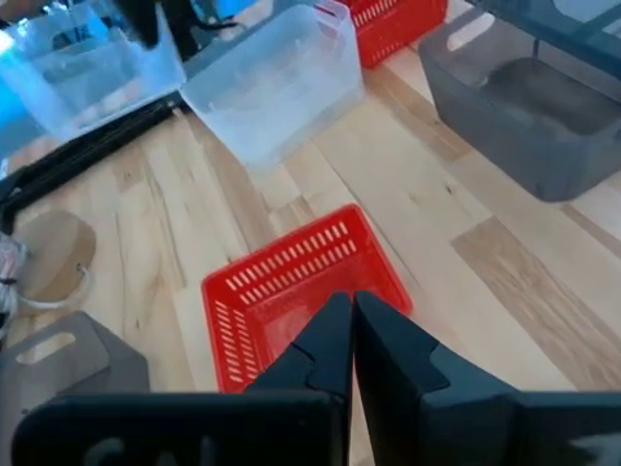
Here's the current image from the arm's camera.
Given the spot at column 252, row 73 and the spot at column 423, row 110, return the one closer to the camera.
Answer:
In this photo, of the spot at column 252, row 73 and the spot at column 423, row 110, the one closer to the camera is the spot at column 423, row 110.
How distant is the spot at column 114, row 306 from the spot at column 152, row 378?
Answer:
The spot at column 152, row 378 and the spot at column 114, row 306 sit about 11.3 cm from each other.
depth of the spot at column 152, row 378
Answer:
Looking through the camera, the spot at column 152, row 378 is about 40.0 cm away.
How far apart, point to point, are the spot at column 139, row 131 and the spot at column 423, row 110?
Answer:
Going straight from the spot at column 139, row 131 to the spot at column 423, row 110 covers 43.4 cm.
nearer the camera? the spot at column 139, row 131 or the spot at column 114, row 306
Answer:
Between the spot at column 139, row 131 and the spot at column 114, row 306, the one closer to the camera is the spot at column 114, row 306.
Can you measure the spot at column 4, row 324 to the spot at column 423, row 104?
Answer:
Measured point to point, the spot at column 4, row 324 and the spot at column 423, row 104 are 55.4 cm apart.
If I'm looking through this camera, how far away is the spot at column 4, row 324?
Answer:
From the look of it, the spot at column 4, row 324 is 49.1 cm from the camera.
